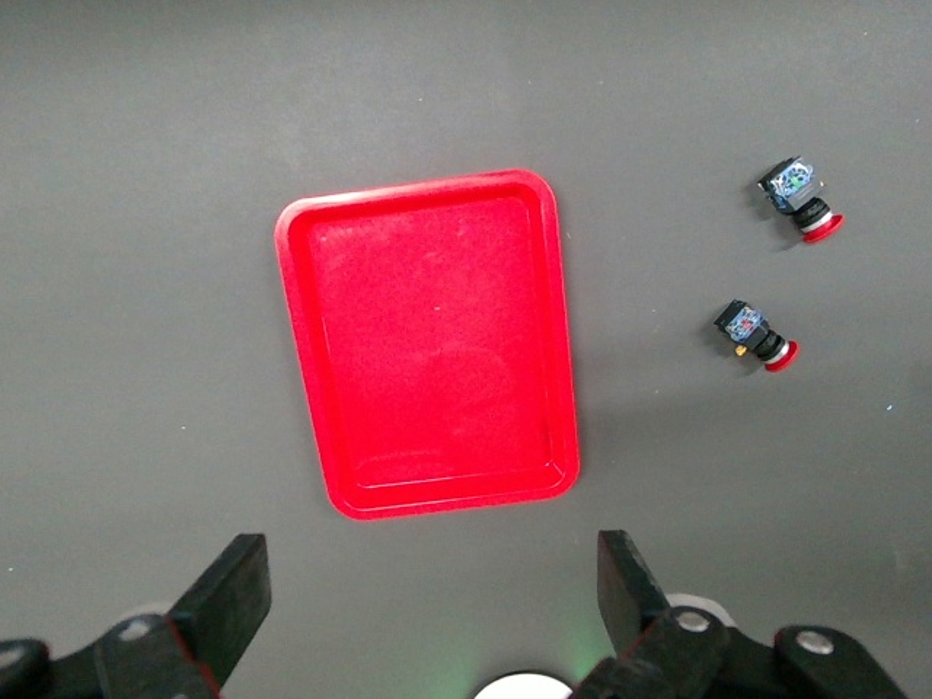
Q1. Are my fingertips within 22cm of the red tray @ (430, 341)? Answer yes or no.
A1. No.

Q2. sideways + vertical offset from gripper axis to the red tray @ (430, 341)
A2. Left 3.1cm, then up 4.0cm.

